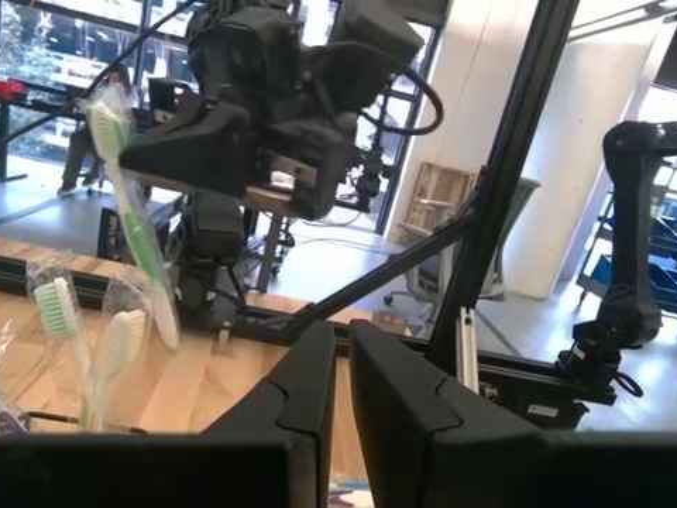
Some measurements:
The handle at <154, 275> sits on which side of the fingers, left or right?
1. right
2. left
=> 2
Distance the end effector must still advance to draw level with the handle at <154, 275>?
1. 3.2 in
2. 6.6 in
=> 2
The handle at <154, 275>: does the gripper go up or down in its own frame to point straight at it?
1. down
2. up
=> 1
